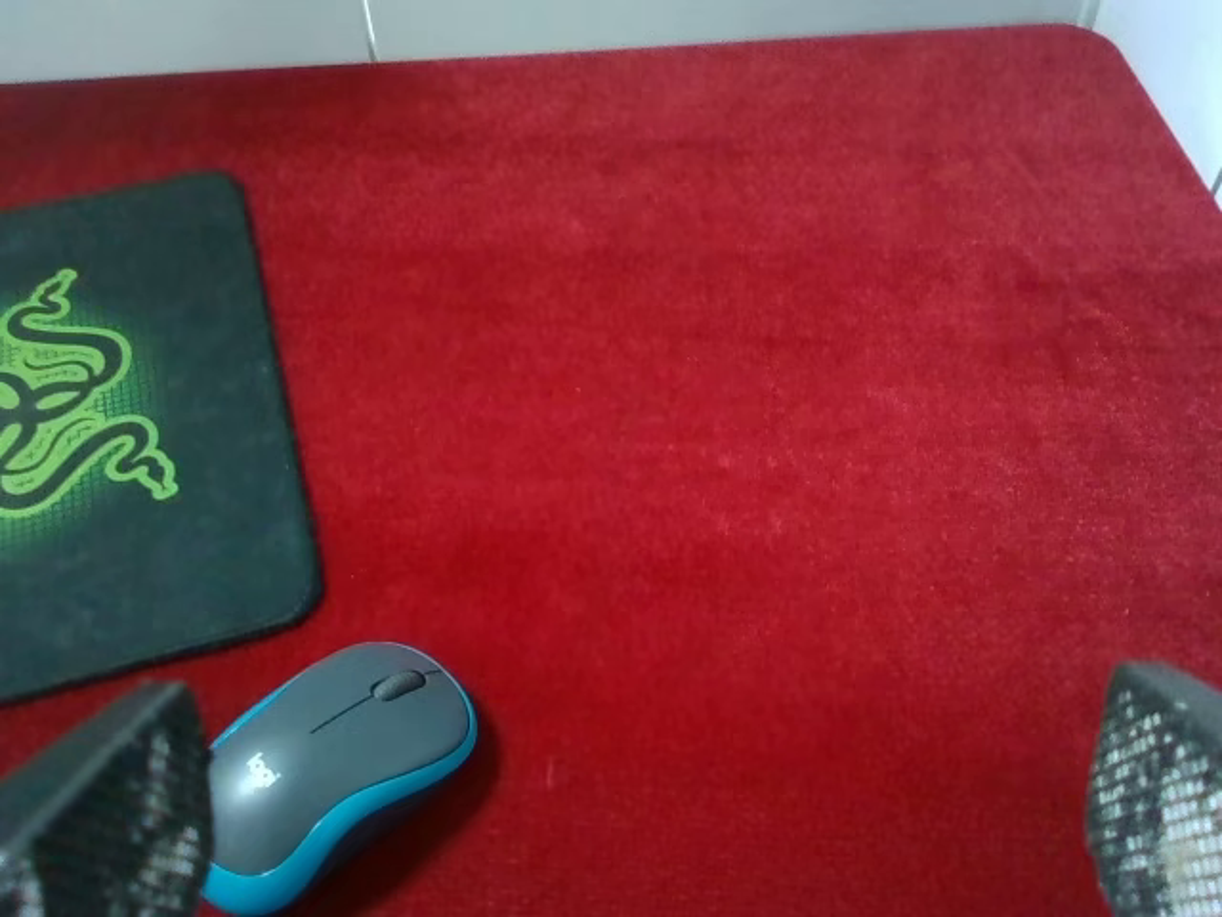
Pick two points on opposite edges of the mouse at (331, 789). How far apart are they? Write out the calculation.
Real span ≈ 5.4 cm
Opposite edges: (262, 701), (370, 840)
Span in the image = √((370 − 262)² + (840 − 701)²) = 176 px
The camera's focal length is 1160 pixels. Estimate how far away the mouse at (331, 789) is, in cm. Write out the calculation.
Depth = focal length × real span ÷ span in the image = 1160 × 5.4 ÷ 176 = 35.6 cm
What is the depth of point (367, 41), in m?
0.65
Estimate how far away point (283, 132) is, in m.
0.60
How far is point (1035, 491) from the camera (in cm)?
44.7
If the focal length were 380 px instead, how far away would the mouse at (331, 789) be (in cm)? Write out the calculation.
Depth = focal length × real span ÷ span in the image = 380 × 5.4 ÷ 176 = 11.7 cm
